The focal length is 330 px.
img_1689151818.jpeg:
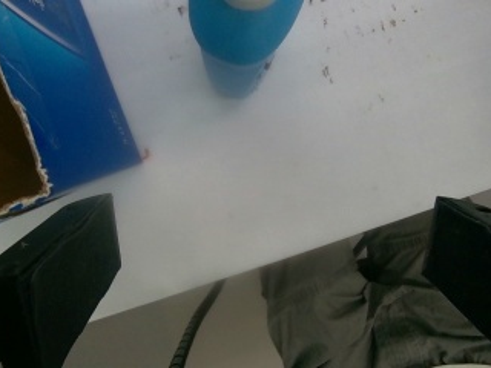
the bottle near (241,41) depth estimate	15 cm
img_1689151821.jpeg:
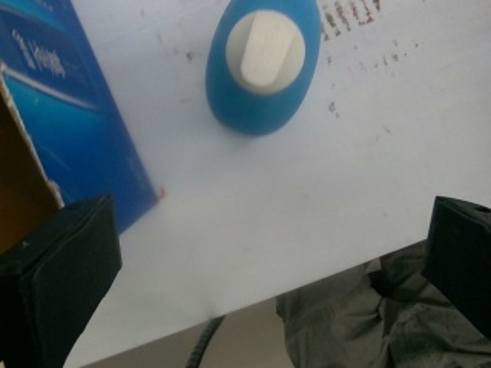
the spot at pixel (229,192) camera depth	33 cm
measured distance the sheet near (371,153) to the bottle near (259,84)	24 cm
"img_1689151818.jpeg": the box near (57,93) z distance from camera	20 cm
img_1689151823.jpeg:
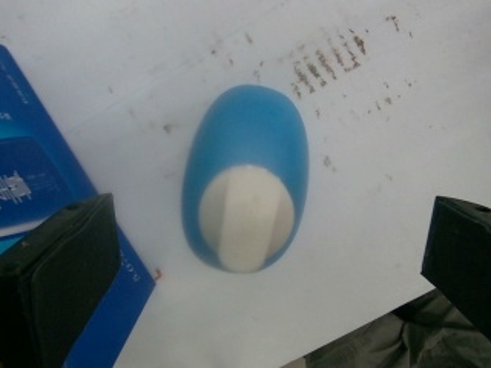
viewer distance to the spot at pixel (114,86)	28 cm
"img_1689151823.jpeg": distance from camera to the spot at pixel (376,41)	29 cm
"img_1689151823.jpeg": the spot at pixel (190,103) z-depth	29 cm
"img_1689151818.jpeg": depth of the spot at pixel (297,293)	46 cm
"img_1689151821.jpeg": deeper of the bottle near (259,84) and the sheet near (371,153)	the sheet
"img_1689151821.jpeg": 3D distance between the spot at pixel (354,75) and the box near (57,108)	26 cm
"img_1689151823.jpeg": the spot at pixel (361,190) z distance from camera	31 cm
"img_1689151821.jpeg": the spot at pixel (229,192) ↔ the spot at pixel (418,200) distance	19 cm
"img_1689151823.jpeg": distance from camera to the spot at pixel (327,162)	30 cm
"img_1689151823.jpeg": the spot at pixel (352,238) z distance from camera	31 cm
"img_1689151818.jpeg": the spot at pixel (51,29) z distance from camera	22 cm
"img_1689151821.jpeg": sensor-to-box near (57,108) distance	20 cm
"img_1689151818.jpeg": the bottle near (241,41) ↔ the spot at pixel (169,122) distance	18 cm
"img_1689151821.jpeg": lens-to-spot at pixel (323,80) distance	32 cm
